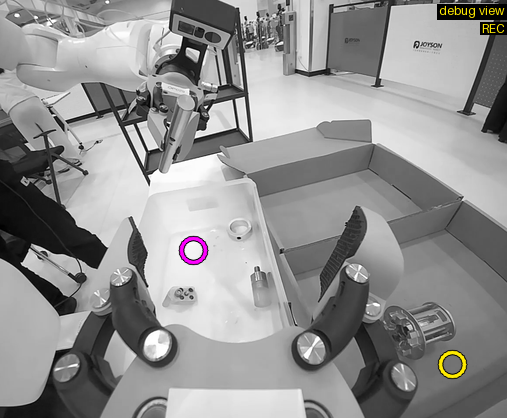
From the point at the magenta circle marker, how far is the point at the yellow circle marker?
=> The vector from the point at the magenta circle marker to the point at the yellow circle marker has a length of 0.395 metres.
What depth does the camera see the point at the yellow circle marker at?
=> The camera is separated from the point at the yellow circle marker by 0.231 metres.
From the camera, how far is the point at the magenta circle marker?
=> From where the picture was taken, the point at the magenta circle marker is about 0.391 metres away.
